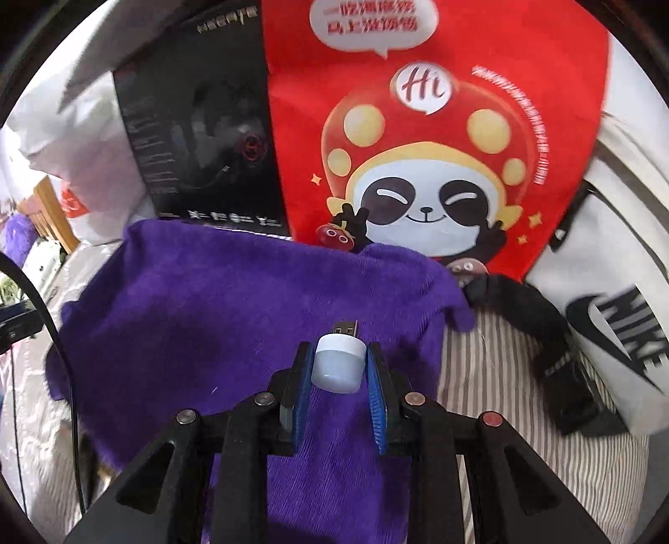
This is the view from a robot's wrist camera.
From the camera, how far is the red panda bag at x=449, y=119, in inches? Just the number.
4.8

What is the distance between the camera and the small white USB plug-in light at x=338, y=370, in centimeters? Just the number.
10.6

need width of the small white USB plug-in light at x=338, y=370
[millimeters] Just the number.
22

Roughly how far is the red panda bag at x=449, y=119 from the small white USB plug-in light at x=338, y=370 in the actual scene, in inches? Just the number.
6.0

